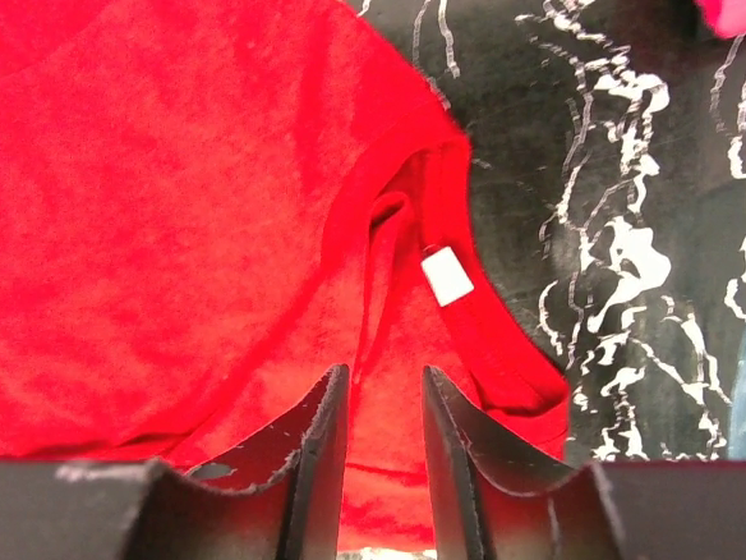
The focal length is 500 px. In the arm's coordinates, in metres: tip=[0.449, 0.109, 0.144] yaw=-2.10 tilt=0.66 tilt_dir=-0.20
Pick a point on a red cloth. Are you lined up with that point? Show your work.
Red cloth: pixel (219, 182)
Where the gripper would land if it went straight down: (443, 292)
Offset right in the image ~ -0.128 m
Offset up in the image ~ 0.058 m
Image right, in the arm's axes = (cos(yaw), sin(yaw)) = (cos(-2.10), sin(-2.10)) = (-0.505, -0.863)
Image up, in the arm's axes = (-sin(yaw), cos(yaw)) = (0.863, -0.505)
Move = offset right * image right + offset up * image up = -0.128 * (-0.505, -0.863) + 0.058 * (0.863, -0.505) = (0.115, 0.081) m
Target = tip + move = (0.449, 0.109) + (0.115, 0.081) = (0.564, 0.190) m
Length of the move = sqrt(0.115**2 + 0.081**2) = 0.141 m
Lined up (within 0.02 m)? 0.141 >= 0.02, so no
